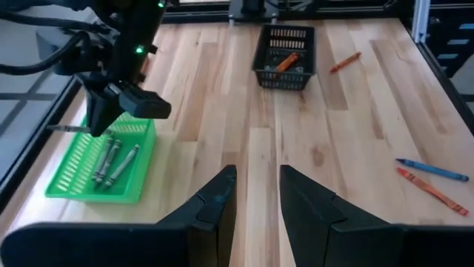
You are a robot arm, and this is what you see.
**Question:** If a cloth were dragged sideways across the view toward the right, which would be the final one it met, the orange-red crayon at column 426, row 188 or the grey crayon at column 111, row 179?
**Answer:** The orange-red crayon

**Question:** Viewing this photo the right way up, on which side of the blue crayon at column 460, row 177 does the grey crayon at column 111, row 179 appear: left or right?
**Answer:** Left

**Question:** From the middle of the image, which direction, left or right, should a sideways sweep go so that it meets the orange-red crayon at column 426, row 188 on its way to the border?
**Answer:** Right

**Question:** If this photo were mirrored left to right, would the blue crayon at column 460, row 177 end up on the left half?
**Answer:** Yes

